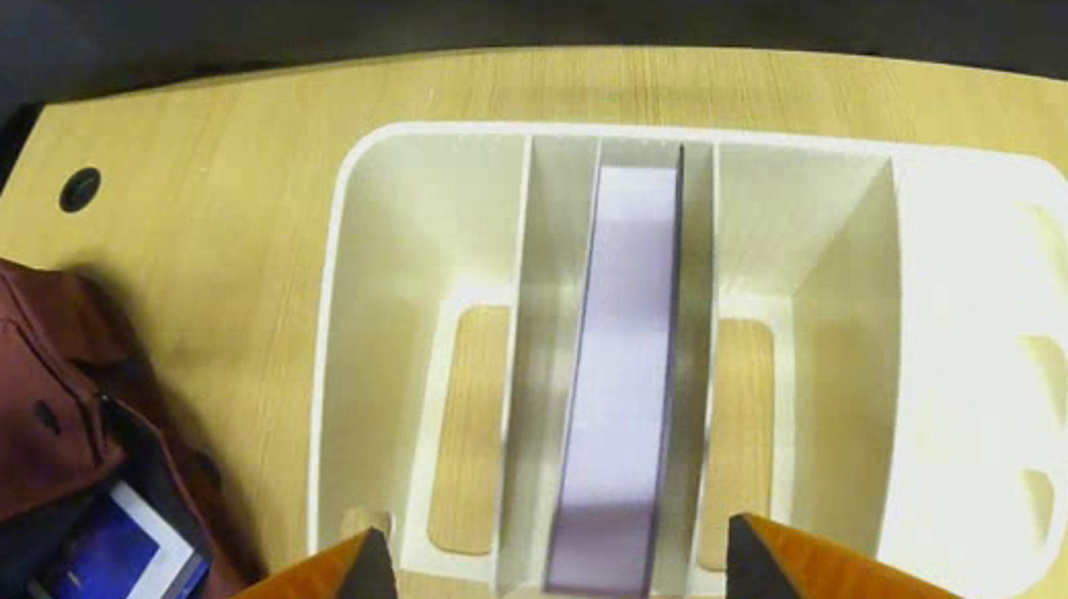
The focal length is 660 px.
Q: Set the gripper width for the book seen at (621, 374): how wide is it? Roughly is fine.
A: 3 cm.
Q: hey which is further back, the book seen at (621, 374) or the cream shelf seen at (974, 333)
(A) the cream shelf (B) the book
A: (A)
